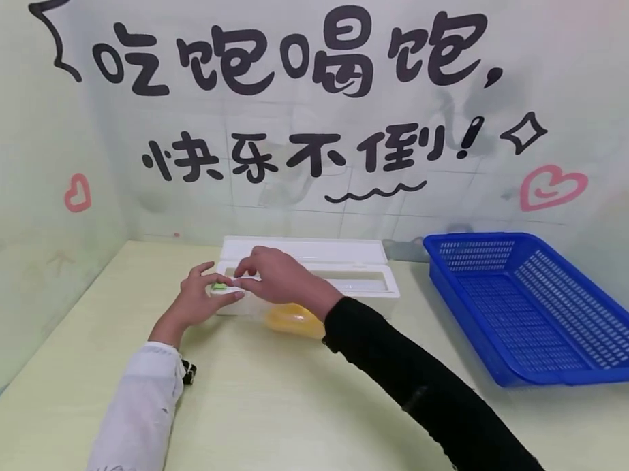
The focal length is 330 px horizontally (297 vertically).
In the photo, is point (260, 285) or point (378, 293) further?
point (378, 293)

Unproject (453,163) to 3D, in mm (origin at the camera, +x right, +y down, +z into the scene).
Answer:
(262, -151, 634)

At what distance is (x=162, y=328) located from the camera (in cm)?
46.9

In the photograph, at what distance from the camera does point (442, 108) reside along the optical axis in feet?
1.848

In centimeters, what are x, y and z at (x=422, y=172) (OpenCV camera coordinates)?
(21.0, -13.5, 64.9)

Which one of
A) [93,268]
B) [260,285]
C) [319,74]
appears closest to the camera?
[260,285]

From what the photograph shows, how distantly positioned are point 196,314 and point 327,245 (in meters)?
0.302

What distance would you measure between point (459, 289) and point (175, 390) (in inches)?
23.14

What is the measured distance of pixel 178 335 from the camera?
472mm

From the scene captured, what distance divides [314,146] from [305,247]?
22.0cm

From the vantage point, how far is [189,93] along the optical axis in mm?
533

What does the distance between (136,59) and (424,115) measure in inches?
19.03

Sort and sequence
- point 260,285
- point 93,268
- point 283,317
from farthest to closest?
point 93,268 → point 283,317 → point 260,285

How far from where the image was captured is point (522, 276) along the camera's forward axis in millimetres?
749

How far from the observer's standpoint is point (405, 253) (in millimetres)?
781

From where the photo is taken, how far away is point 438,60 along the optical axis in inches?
19.71

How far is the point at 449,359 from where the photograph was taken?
58.7cm

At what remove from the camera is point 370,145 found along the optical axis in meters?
0.599

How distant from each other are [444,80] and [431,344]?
502 mm

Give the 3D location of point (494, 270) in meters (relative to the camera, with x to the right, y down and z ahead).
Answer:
(0.413, 0.089, 0.782)

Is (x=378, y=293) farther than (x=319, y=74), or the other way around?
(x=378, y=293)

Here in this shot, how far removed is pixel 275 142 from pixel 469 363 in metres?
0.547

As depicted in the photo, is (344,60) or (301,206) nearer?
(344,60)
